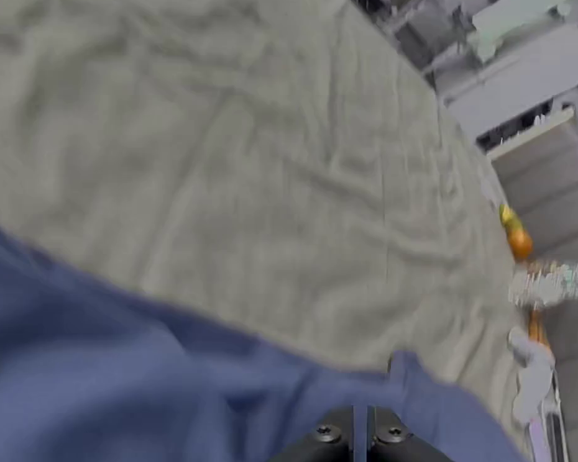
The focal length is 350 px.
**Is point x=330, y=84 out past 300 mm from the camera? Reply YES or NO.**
YES

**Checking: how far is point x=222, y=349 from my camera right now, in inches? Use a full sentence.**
Measured from the camera, point x=222, y=349 is 7.4 in away.

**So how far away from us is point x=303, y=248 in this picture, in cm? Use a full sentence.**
Point x=303, y=248 lies at roughly 27.1 cm from the camera.

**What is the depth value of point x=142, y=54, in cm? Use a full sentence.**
From where the picture was taken, point x=142, y=54 is about 24.0 cm away.

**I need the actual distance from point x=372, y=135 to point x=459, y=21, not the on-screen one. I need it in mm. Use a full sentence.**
The actual distance between point x=372, y=135 and point x=459, y=21 is close to 3649 mm.

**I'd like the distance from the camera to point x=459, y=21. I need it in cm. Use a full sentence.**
Point x=459, y=21 sits 300.4 cm from the camera.

